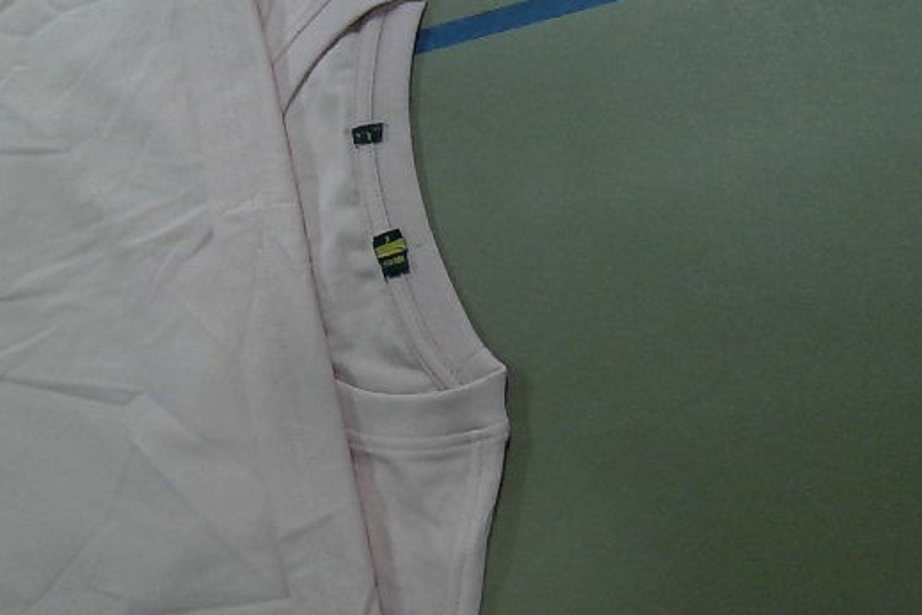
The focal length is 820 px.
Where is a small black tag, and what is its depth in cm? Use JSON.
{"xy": [389, 246], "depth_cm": 31.5}
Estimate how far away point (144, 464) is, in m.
0.333
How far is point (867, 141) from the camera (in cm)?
27.2
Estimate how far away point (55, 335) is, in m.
0.355
